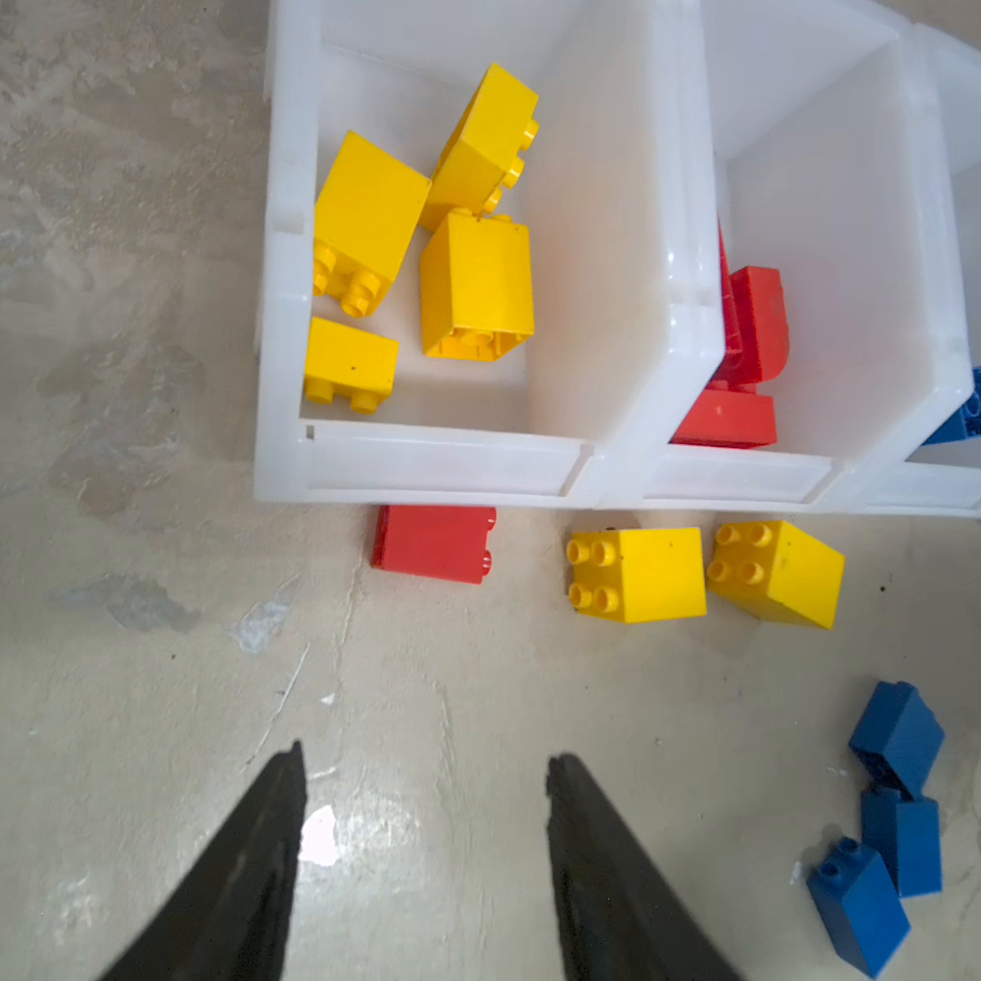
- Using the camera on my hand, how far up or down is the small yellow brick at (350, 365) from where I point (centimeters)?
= 3.6 up
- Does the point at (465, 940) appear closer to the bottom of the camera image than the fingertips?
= yes
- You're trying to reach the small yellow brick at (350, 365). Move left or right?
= left
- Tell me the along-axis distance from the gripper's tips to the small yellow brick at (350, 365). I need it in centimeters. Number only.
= 11.9
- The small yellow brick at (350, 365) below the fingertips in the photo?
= no
